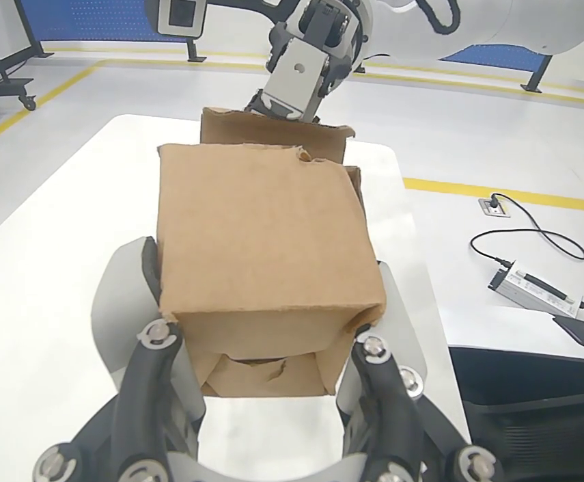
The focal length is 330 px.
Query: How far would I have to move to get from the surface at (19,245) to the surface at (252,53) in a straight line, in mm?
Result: Approximately 3034 millimeters.
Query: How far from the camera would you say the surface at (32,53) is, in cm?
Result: Approximately 289.7 centimeters.
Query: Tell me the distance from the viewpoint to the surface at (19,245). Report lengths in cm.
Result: Approximately 40.1 centimeters.
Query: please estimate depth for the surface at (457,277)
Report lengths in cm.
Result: Approximately 127.2 centimeters.
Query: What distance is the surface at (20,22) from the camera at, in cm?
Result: Approximately 273.9 centimeters.
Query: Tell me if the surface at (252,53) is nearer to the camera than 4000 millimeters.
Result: Yes.
